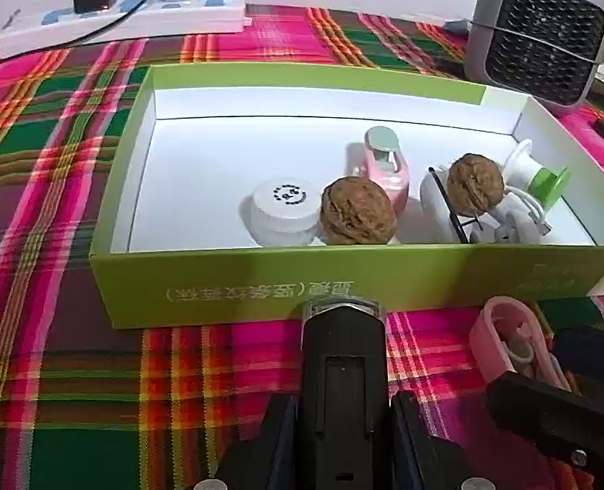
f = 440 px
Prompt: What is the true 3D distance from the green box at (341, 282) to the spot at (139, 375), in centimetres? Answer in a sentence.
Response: The 3D distance between the green box at (341, 282) and the spot at (139, 375) comes to 7.0cm.

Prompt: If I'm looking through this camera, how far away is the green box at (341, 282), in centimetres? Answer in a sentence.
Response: The distance between the camera and the green box at (341, 282) comes out to 13.7cm.

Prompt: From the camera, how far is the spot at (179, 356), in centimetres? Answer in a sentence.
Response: Relative to the camera, the spot at (179, 356) sits at a depth of 13.5cm.

